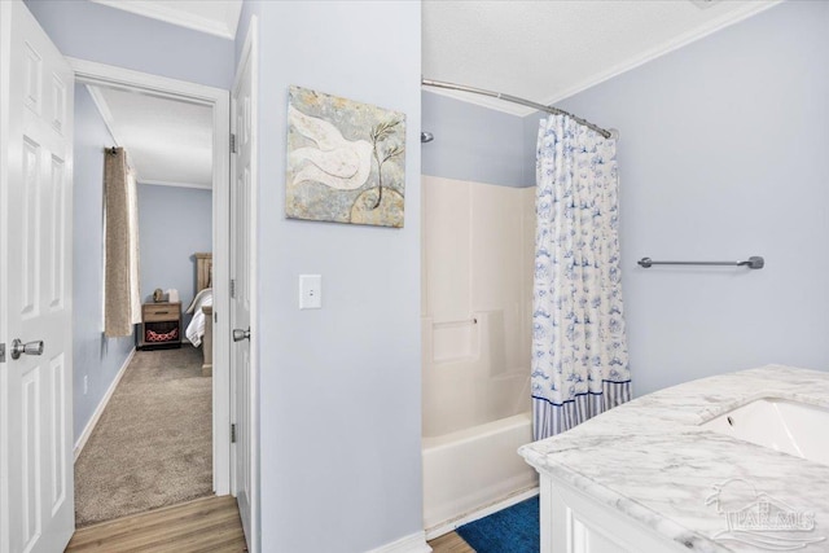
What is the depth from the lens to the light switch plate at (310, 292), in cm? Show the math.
Opposite edges: (310, 274), (310, 309)
True size parallel to the image plane ~ 12.1 cm
Size in the image = 309 - 274 = 35 px
Focal length ~ 410 px
Depth = focal length * true size / size in the image = 410 * 12.1 / 35 = 141.7 cm
